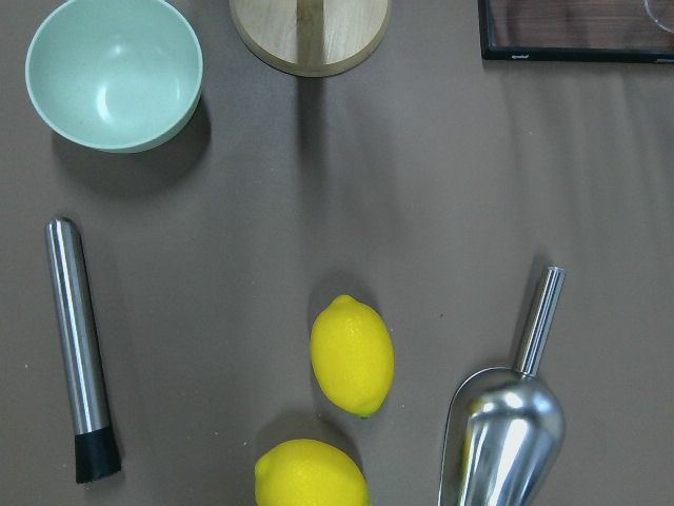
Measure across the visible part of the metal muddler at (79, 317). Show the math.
Physical span ≈ 20.3 cm
Endpoints: (67, 219), (99, 477)
Apparent span = √((99 − 67)² + (477 − 219)²) = 260 px
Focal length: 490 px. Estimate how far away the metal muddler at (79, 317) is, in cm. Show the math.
Distance from the camera = focal length × physical span / apparent span = 490 × 20.3 / 260 = 38.3 cm
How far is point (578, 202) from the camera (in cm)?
44.8
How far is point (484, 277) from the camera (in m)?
0.432
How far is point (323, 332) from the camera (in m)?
0.367
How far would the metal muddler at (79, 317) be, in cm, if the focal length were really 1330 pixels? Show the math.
Distance from the camera = focal length × physical span / apparent span = 1330 × 20.3 / 260 = 103.8 cm
